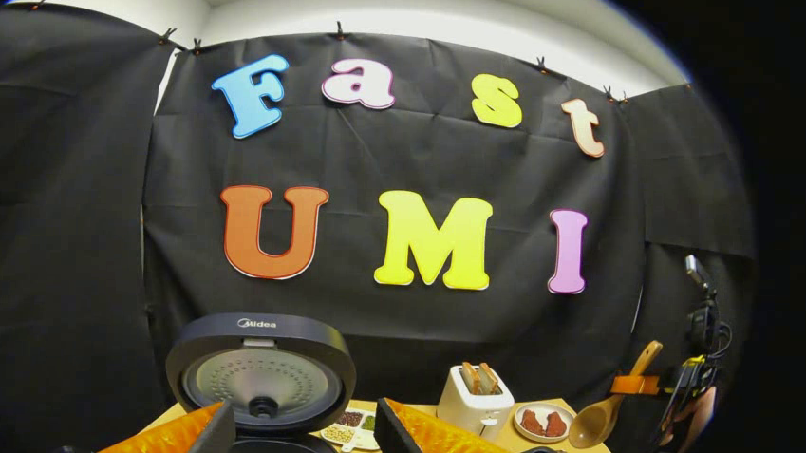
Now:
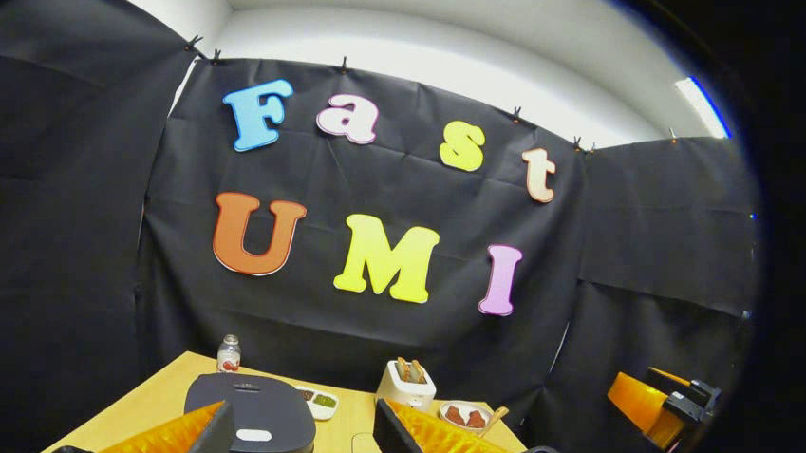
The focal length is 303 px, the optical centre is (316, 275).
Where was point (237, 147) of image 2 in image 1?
[237, 134]
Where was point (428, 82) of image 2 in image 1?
[437, 38]
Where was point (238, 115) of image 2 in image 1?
[231, 99]
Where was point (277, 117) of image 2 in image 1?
[276, 94]
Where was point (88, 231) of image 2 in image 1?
[80, 251]
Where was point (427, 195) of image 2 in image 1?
[469, 159]
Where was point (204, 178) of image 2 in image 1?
[205, 174]
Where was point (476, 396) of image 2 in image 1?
[549, 393]
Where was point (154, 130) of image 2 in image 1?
[140, 131]
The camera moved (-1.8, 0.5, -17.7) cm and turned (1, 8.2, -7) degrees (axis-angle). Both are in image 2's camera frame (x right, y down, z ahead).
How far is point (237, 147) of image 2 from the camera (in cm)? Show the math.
Match in image 1: (237, 134)
Lens distortion: too large to triangulate
Depth ~ 96.3 cm
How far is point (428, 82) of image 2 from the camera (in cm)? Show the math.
Match in image 1: (437, 38)
Lens distortion: too large to triangulate
Depth ~ 93.0 cm
